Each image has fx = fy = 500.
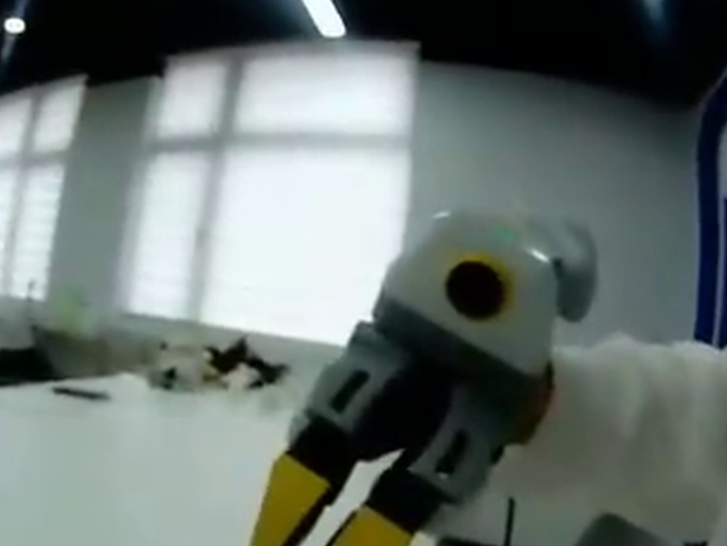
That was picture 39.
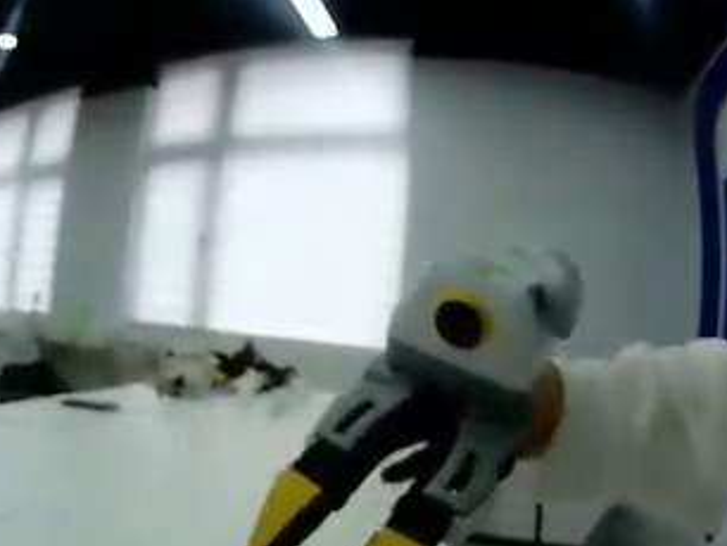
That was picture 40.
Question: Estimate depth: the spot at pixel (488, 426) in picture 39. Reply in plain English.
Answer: Around 0.20 m.

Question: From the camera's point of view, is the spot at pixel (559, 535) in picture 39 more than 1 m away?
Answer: yes

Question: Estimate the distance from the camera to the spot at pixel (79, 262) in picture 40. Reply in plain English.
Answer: Roughly 2.72 m from the viewpoint.

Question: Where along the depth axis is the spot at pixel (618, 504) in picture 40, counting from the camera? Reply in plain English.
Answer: Looks like 0.27 m.

